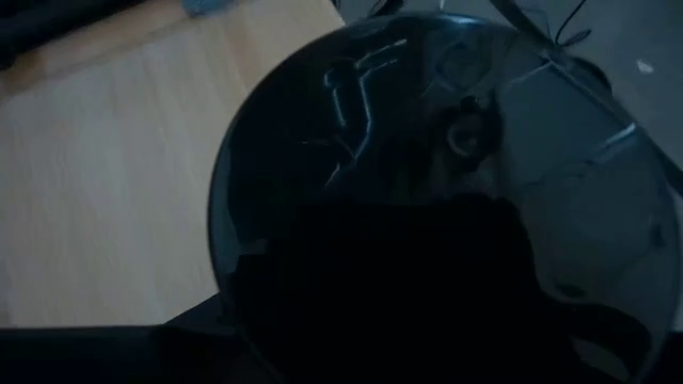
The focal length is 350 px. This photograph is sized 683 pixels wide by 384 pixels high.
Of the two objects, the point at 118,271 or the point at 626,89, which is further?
the point at 626,89

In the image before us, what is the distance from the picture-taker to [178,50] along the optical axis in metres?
0.19

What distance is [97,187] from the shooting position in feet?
0.55

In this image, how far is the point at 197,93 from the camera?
181 millimetres

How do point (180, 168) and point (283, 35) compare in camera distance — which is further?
point (283, 35)

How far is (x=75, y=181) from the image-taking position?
169 millimetres

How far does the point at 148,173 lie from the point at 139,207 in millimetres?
17

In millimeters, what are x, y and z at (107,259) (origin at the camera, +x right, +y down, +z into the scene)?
(-107, 30, 155)

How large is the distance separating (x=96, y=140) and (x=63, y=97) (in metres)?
0.04

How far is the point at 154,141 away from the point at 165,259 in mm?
62

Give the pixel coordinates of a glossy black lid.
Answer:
[448,203]

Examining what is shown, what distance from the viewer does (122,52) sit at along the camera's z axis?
0.636ft

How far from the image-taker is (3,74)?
1.253ft

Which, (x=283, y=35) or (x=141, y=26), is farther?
(x=141, y=26)

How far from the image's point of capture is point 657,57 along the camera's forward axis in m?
1.24

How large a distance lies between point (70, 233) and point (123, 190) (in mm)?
30

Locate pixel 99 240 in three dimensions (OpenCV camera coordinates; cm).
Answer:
(-11.3, 2.2, 15.9)

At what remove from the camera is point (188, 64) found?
0.19 m
